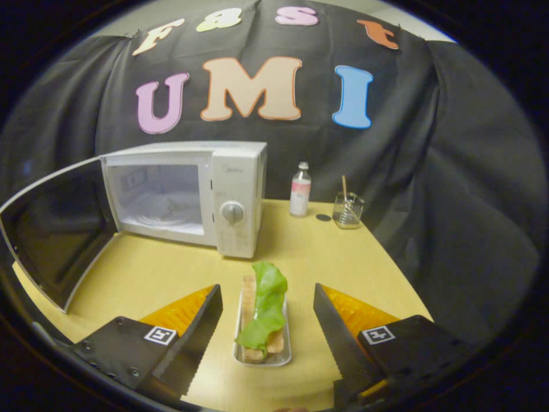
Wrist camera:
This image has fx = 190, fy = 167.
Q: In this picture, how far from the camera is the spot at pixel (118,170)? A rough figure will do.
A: 14 in
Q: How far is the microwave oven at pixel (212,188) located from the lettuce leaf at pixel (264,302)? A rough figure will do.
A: 10 in
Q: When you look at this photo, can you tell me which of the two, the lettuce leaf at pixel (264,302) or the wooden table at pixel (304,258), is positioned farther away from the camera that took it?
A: the wooden table
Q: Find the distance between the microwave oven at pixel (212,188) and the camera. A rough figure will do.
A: 13 in
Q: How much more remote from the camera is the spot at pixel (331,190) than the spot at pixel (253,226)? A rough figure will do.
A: 14 in
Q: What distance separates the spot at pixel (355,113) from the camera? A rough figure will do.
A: 23 in
